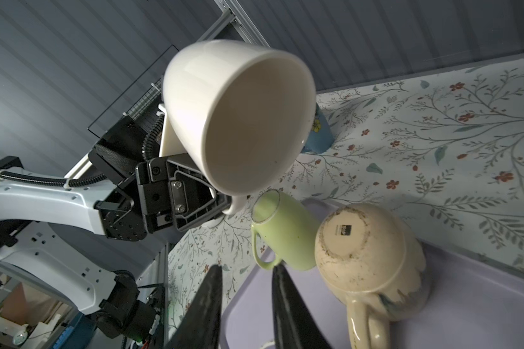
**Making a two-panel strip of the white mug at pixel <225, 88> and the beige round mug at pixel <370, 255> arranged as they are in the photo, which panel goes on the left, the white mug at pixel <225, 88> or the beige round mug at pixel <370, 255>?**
the white mug

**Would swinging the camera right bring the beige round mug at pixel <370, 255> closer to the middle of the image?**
yes

